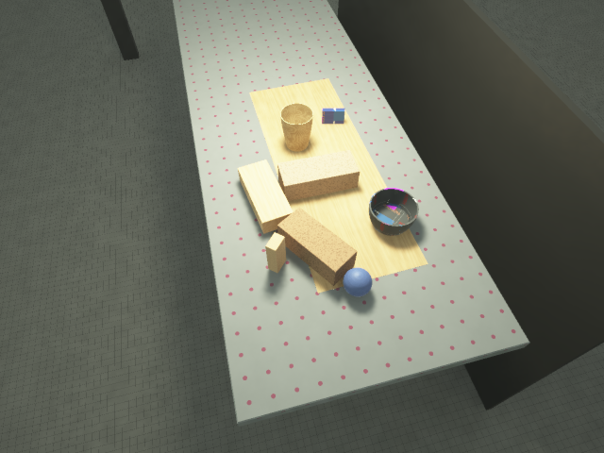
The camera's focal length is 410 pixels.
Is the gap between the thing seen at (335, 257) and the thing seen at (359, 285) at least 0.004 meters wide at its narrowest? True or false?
True.

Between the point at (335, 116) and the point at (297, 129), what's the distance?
Around 0.161 meters.

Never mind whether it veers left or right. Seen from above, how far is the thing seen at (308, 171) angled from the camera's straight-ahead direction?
Around 76°.

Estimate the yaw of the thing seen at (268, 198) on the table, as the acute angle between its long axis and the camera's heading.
Around 23°.

